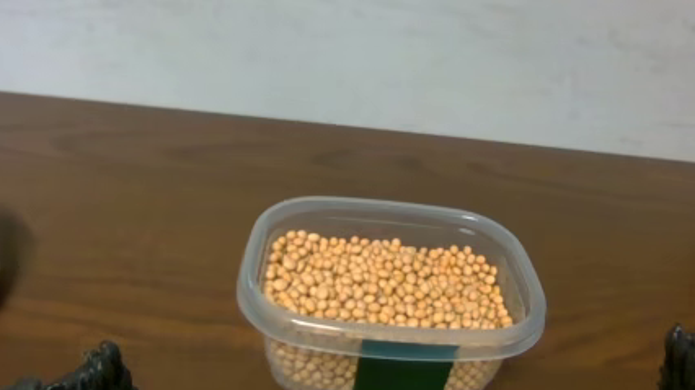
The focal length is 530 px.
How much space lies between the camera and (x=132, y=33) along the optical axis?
0.569m

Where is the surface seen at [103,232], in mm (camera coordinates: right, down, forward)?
(-181, 28, 407)

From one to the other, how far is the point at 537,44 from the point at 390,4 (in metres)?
0.170

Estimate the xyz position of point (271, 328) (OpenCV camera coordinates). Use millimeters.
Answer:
(-35, 62, 249)

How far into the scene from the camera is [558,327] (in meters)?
0.361

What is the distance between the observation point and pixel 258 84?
1.956 feet

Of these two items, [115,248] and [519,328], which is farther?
[115,248]

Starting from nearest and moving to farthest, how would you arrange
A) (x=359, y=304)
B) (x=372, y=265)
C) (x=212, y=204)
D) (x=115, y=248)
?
(x=359, y=304)
(x=372, y=265)
(x=115, y=248)
(x=212, y=204)

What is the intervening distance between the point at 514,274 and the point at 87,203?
0.336m

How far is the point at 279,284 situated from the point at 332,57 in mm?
359

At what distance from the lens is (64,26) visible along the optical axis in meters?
0.565

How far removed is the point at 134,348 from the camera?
0.314m

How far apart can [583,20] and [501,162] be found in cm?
17.8

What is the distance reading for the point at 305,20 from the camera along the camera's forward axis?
1.847ft

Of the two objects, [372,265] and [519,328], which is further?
[372,265]

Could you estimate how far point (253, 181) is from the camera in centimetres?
49.1

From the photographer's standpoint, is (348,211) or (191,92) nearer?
(348,211)

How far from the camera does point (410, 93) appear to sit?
1.976 feet

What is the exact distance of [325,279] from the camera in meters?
0.297

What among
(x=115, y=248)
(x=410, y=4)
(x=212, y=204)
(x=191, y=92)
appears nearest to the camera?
(x=115, y=248)

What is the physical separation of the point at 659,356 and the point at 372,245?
0.213 metres

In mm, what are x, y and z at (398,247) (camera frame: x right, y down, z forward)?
(33, 33, 331)

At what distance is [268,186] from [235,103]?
0.162 m
